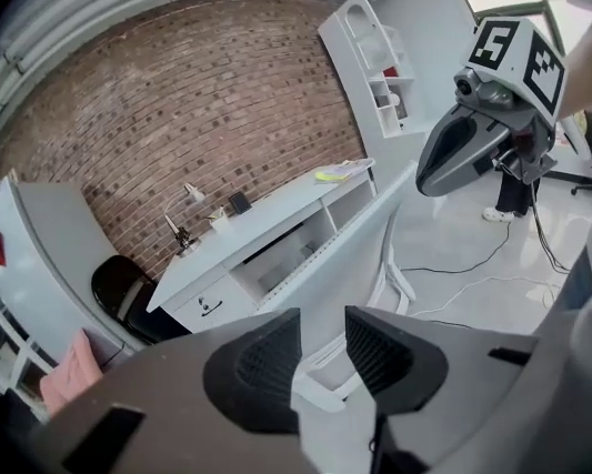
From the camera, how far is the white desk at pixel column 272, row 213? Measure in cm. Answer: Around 75.8 cm.
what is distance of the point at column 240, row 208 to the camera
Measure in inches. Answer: About 39.1 in from the camera.
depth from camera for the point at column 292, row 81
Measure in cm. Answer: It's 98.2 cm away.
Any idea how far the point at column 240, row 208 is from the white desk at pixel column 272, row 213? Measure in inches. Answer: Roughly 13.2 in in a straight line.
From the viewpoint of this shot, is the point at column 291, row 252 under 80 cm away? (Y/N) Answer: N
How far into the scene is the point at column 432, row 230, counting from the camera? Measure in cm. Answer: Estimated at 106.6 cm.
